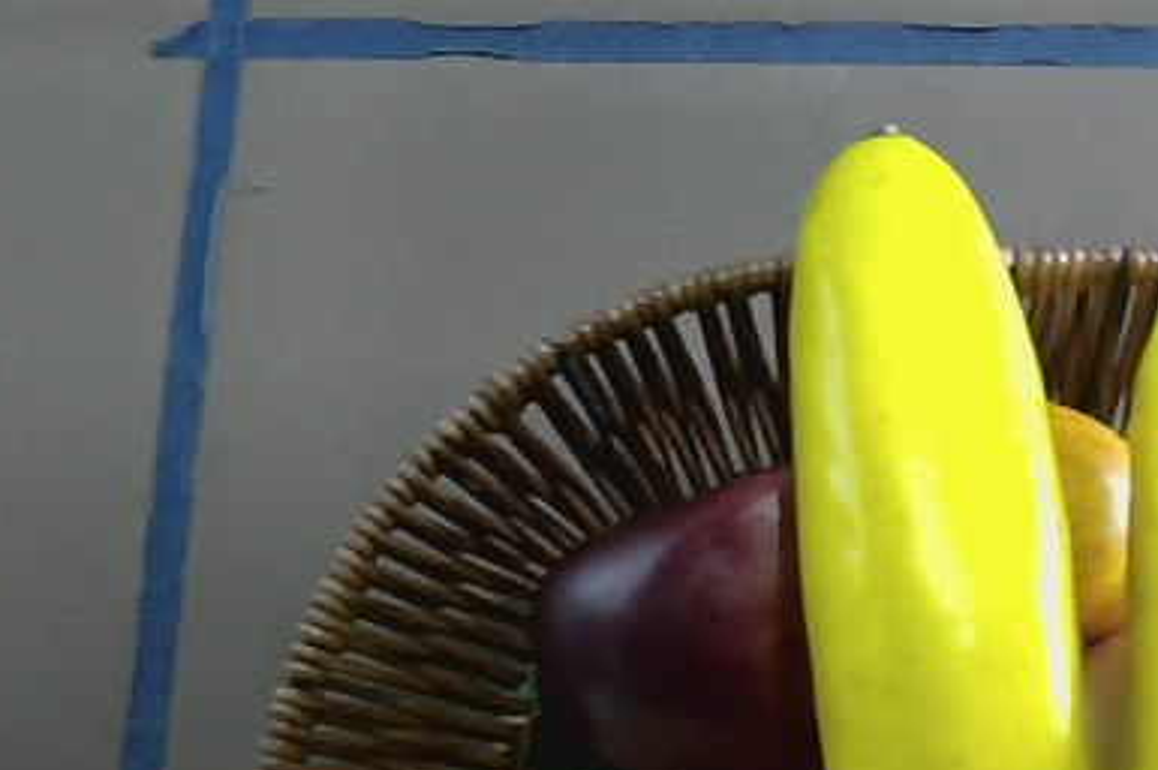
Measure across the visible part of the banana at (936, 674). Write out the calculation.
Real size ≈ 3.7 cm
Edges: (817, 687), (1077, 660)
Apparent size = sqrt((1077 - 817)^2 + (687 - 660)^2) = 261 px
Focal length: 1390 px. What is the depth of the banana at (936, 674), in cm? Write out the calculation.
Distance from the camera = focal length * real size / apparent size = 1390 * 3.7 / 261 = 19.7 cm
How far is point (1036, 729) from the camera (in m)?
0.193
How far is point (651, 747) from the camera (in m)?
0.248
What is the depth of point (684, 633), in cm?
24.1
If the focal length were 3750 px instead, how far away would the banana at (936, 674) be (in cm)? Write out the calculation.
Distance from the camera = focal length * real size / apparent size = 3750 * 3.7 / 261 = 53.2 cm
